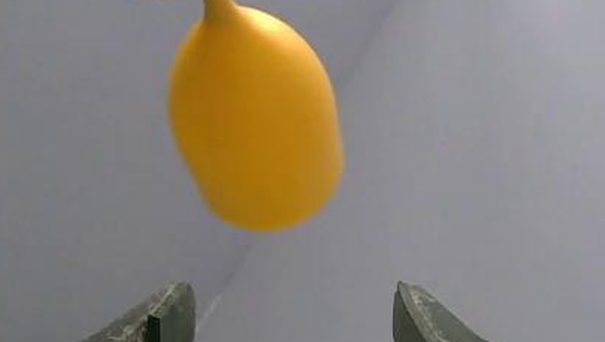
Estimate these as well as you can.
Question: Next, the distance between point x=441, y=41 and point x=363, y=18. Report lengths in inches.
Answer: They're about 4.7 inches apart.

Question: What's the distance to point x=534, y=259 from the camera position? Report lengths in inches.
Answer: It's 27.2 inches away.

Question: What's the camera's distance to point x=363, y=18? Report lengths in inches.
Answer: That's 35.7 inches.

